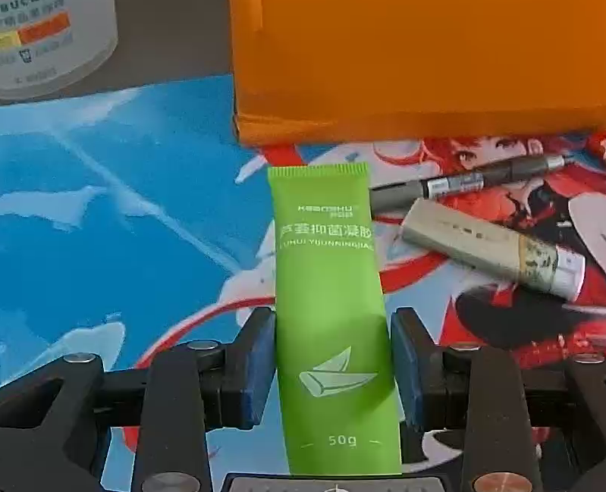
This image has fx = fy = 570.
* **closer: the open orange box located at column 489, row 39 or the green tube located at column 330, row 305:** green tube
* **farther of point column 68, row 208 and the beige tube located at column 489, row 248:** point column 68, row 208
* **the grey pen located at column 466, row 183 depth (from camera) (cm):** 25.8
* **point column 121, row 417 camera range (cm):** 9.3
* **point column 95, row 73 vs point column 253, row 8 nearer:** point column 253, row 8
